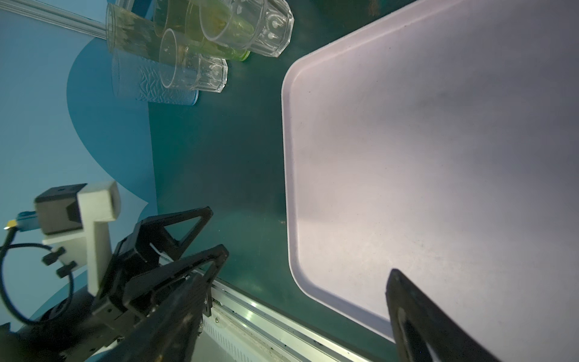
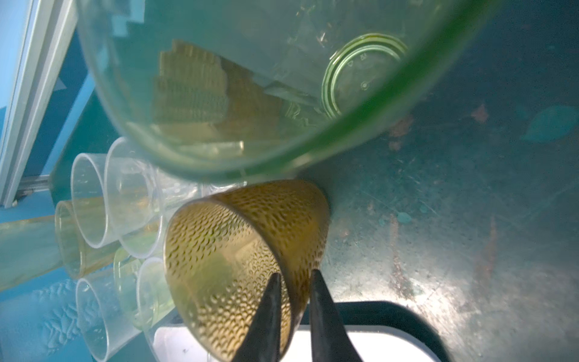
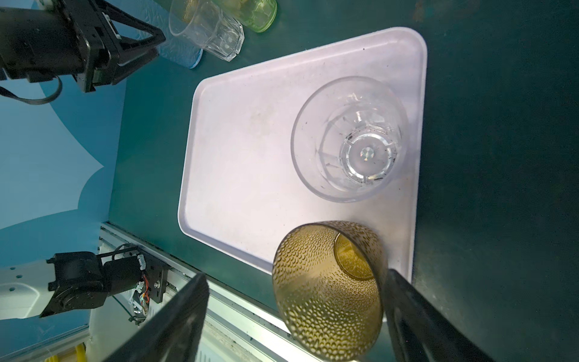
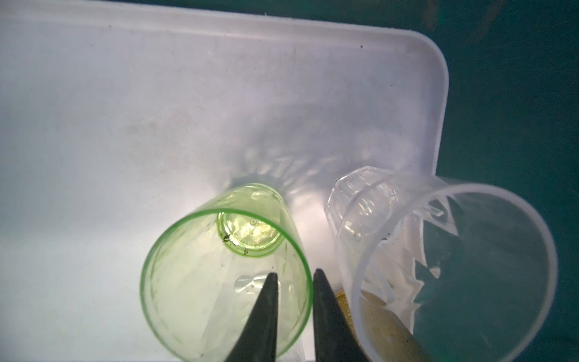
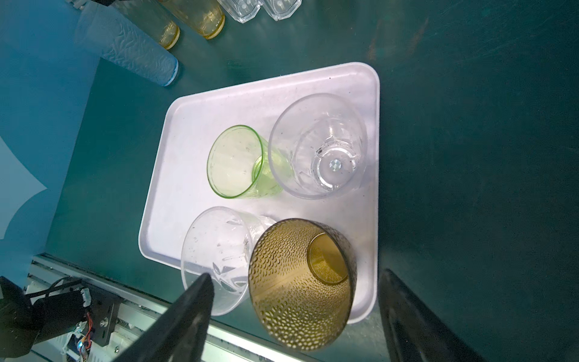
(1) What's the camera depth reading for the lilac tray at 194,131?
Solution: 36.6 cm
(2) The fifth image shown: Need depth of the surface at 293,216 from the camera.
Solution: 25.3 cm
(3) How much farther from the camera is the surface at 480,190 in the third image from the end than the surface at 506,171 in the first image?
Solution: 2.6 cm
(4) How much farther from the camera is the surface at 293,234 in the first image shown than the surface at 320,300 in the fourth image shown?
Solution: 20.0 cm
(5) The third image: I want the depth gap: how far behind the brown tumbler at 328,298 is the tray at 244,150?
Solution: 14.4 cm
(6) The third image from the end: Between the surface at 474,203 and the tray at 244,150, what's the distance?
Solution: 27.7 cm
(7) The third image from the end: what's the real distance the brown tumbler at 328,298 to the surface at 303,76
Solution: 24.2 cm
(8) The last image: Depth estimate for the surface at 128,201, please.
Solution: 41.1 cm
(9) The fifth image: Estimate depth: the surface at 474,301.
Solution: 17.0 cm
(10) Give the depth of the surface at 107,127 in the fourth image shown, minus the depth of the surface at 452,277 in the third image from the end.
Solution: -2.3 cm
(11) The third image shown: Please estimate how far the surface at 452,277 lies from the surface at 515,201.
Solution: 7.4 cm
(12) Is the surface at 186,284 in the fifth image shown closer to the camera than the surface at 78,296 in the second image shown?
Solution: yep
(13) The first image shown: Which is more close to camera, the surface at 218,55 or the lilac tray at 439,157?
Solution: the lilac tray at 439,157
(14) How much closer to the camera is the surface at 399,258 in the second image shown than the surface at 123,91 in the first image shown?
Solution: 21.9 cm
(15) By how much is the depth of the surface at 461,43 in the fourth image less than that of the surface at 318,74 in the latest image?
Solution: 12.0 cm
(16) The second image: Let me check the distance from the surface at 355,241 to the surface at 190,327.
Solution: 11.8 cm
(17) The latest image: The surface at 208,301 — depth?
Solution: 9.0 cm
